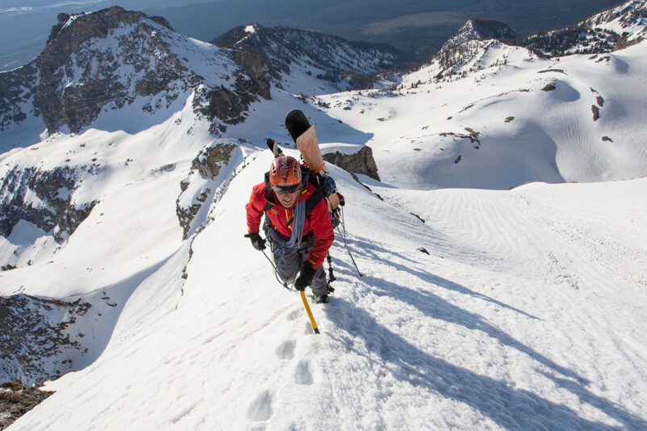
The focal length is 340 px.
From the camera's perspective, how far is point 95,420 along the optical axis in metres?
4.86

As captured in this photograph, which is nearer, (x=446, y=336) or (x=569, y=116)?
(x=446, y=336)

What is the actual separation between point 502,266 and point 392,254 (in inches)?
249

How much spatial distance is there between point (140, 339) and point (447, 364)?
727 centimetres

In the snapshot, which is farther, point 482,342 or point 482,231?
point 482,231

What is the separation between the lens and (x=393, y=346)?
4790mm

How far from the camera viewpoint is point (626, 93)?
62.0 metres

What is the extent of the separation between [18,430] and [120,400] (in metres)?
1.93

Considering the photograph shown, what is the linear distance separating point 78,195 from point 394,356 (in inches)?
2927

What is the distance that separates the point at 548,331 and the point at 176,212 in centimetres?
3773

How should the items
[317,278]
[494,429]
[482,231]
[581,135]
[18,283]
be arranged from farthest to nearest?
1. [581,135]
2. [18,283]
3. [482,231]
4. [317,278]
5. [494,429]

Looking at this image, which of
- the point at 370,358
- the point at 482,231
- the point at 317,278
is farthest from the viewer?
the point at 482,231

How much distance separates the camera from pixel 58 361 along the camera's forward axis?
24.1m

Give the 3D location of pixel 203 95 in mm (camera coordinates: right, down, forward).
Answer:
(-22828, -22993, 68394)

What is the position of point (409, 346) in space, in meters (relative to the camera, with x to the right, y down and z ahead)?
(1.28, 1.92, 4.84)

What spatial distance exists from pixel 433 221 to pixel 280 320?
16720 mm

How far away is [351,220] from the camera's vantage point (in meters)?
13.3

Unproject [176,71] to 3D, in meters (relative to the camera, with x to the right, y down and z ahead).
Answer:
(-32.34, -31.83, 79.35)

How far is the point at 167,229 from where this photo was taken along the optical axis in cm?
3615

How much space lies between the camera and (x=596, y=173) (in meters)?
46.3

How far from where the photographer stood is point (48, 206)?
233ft

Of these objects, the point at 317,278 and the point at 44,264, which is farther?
the point at 44,264

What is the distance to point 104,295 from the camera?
25.2 metres
